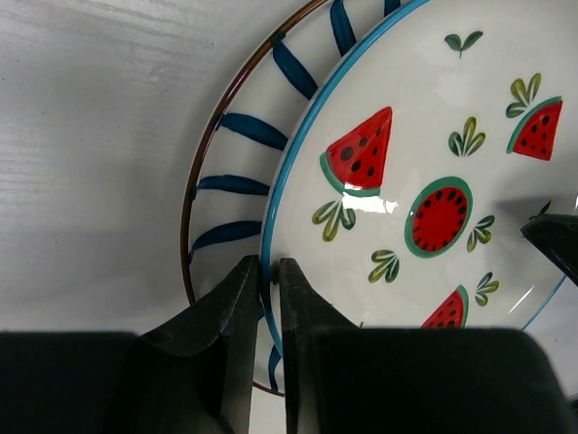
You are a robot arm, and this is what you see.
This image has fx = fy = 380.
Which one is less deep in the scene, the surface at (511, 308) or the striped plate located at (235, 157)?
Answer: The striped plate located at (235, 157).
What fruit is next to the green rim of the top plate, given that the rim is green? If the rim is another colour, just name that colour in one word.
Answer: Blue
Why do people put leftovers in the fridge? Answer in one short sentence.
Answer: The cold slows the growth of germs, so the food stays safe to eat for longer.
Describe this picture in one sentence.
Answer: A black gripper is at the edge of a white plate decorated with watermelons and leaves, which overlaps another plate with dark blue stripes and a brown rim on a pale surface.
